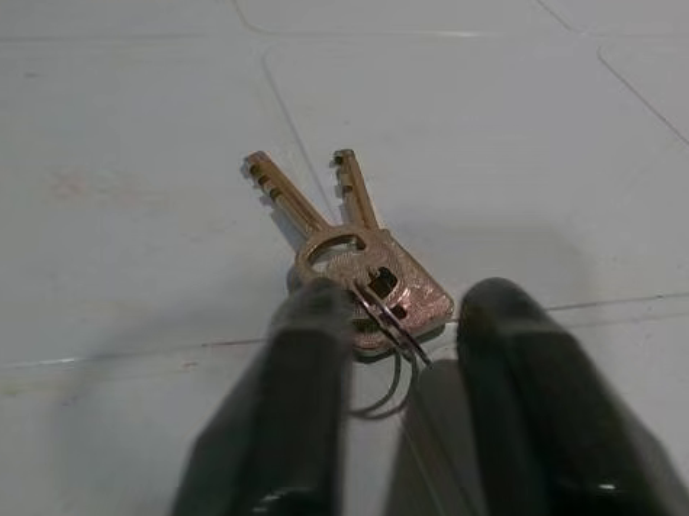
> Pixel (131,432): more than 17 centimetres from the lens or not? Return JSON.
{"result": false}
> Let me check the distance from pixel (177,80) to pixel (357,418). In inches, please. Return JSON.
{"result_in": 4.1}
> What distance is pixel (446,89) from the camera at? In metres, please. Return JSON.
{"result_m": 0.168}
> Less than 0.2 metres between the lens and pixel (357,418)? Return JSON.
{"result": true}
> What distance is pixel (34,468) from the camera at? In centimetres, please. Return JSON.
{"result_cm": 8.9}
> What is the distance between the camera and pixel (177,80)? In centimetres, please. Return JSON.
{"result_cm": 15.8}
